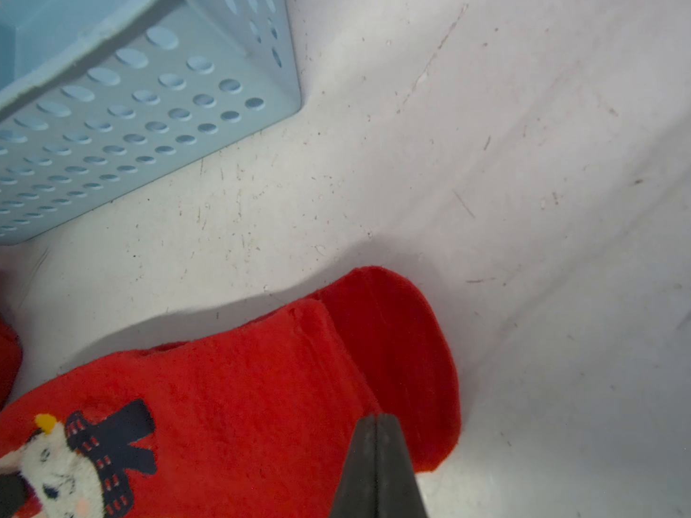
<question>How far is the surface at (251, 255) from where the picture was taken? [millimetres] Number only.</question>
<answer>179</answer>
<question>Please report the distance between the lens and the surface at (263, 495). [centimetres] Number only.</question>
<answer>14.9</answer>
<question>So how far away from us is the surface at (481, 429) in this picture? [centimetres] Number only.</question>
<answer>12.2</answer>
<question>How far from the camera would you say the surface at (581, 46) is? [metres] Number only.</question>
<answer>0.119</answer>
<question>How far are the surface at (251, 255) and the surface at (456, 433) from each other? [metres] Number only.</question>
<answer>0.128</answer>
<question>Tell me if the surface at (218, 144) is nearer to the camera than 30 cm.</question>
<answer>yep</answer>
